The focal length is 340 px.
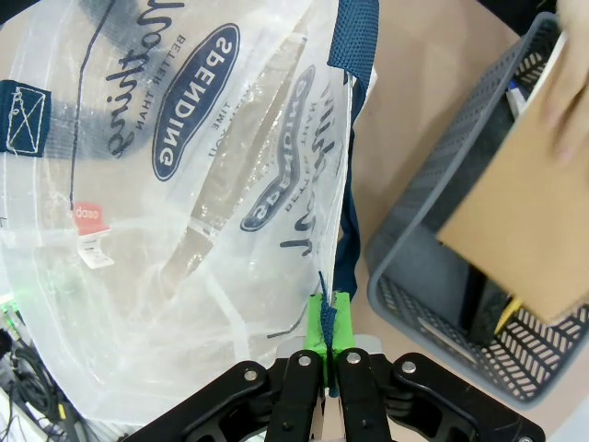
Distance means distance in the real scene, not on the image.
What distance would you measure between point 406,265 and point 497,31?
0.30m

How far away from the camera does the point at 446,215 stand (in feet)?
1.06

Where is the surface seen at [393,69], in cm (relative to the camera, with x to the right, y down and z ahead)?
(11.3, -17.5, 32.4)

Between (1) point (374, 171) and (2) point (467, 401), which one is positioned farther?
(1) point (374, 171)

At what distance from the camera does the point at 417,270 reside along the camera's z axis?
1.093 feet

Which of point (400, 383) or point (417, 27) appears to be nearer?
point (400, 383)

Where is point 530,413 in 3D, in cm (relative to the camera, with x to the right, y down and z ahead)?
(32.8, 24.8, 32.0)

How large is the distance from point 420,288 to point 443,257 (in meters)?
0.04

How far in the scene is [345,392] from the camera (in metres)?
0.09

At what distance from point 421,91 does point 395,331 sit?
262 mm

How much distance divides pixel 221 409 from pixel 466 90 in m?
0.37

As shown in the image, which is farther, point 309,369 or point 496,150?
point 496,150

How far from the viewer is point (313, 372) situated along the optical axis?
9.3 centimetres

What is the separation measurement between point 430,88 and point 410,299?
0.22 meters

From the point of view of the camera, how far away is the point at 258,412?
0.304ft

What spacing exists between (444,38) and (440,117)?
10.1 cm

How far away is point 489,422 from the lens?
66 millimetres

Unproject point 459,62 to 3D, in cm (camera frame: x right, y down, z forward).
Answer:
(19.0, -18.9, 30.9)

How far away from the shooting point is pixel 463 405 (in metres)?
0.07

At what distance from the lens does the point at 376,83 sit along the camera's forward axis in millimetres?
328

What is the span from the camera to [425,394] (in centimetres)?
8.3
